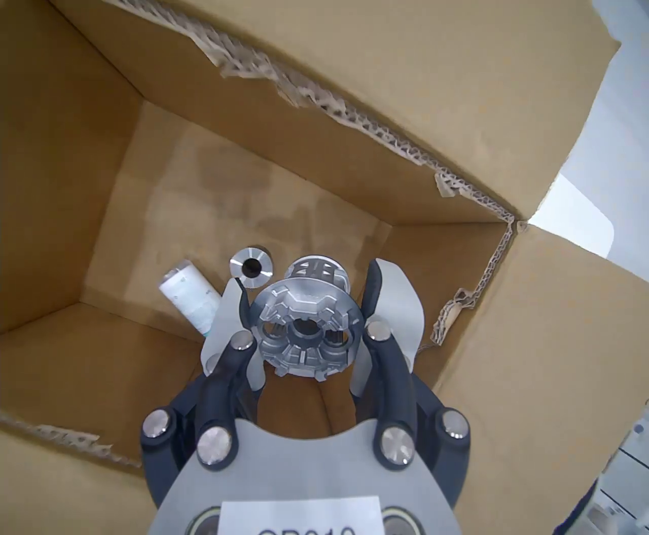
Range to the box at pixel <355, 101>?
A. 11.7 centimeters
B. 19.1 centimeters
A. 11.7 centimeters
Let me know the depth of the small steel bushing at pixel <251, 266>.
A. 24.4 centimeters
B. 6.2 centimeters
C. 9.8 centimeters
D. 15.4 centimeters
A. 24.4 centimeters
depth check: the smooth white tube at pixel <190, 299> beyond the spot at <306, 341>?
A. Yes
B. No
A. Yes
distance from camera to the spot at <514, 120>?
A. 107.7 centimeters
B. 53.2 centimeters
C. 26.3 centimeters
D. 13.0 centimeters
D. 13.0 centimeters
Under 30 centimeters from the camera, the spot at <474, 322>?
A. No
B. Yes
B. Yes
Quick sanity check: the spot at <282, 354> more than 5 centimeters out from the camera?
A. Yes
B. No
A. Yes
